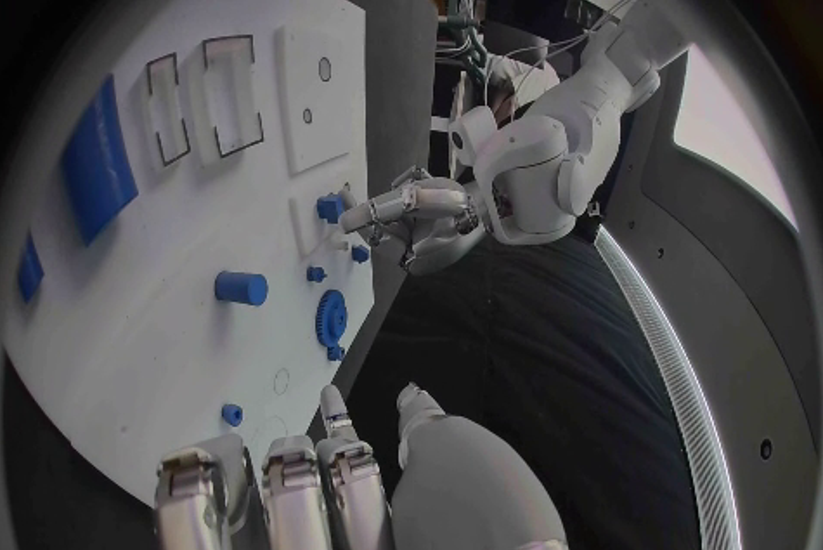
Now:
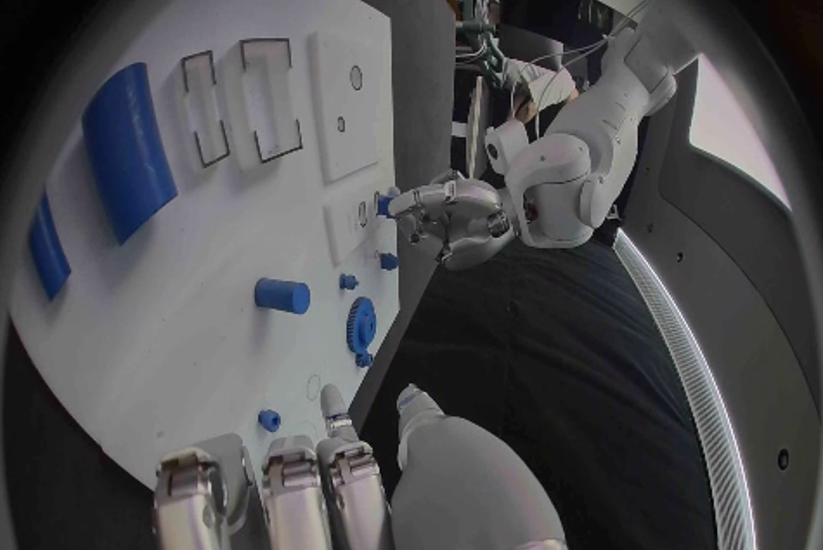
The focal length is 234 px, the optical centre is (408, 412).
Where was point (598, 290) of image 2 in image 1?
[579, 285]
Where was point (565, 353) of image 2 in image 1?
[545, 346]
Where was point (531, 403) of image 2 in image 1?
[510, 396]
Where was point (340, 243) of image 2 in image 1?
[306, 235]
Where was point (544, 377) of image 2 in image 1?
[524, 370]
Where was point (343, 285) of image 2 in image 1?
[311, 278]
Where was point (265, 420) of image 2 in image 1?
[228, 415]
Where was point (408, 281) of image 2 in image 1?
[382, 274]
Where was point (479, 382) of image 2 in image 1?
[458, 376]
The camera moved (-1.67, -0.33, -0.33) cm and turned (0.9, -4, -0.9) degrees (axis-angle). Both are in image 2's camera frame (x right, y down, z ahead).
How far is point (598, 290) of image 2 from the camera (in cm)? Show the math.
In image 1: (579, 285)
Lens distortion: too large to triangulate
Estimated depth ≈ 137.2 cm
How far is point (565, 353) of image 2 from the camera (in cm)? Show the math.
In image 1: (545, 346)
Lens distortion: too large to triangulate
Estimated depth ≈ 95.5 cm
